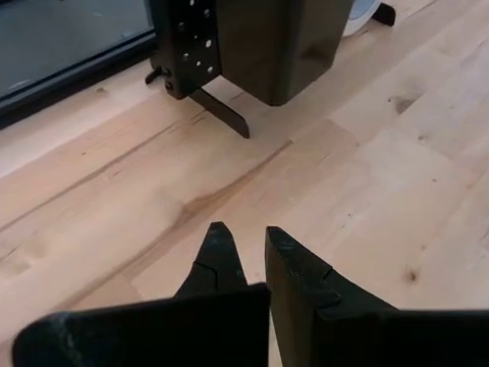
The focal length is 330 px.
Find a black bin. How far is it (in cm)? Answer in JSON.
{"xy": [272, 46], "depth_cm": 20.7}
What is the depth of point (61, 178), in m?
0.266
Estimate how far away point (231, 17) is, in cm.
22.4
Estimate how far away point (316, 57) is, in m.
0.238
